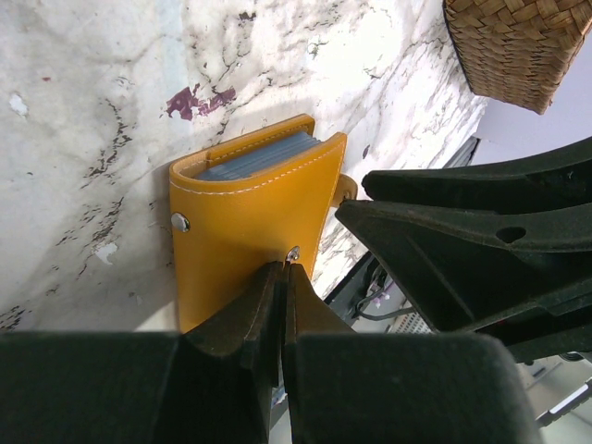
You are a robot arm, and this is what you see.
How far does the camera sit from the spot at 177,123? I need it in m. Approx. 0.101 m.
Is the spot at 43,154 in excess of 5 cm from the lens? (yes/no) Yes.
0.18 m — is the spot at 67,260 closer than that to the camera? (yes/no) Yes.
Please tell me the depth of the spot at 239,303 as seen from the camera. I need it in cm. Approx. 9.8 cm.
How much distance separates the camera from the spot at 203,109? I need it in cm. Approx. 10.6 cm.
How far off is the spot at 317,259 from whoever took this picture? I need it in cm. Approx. 25.4 cm.
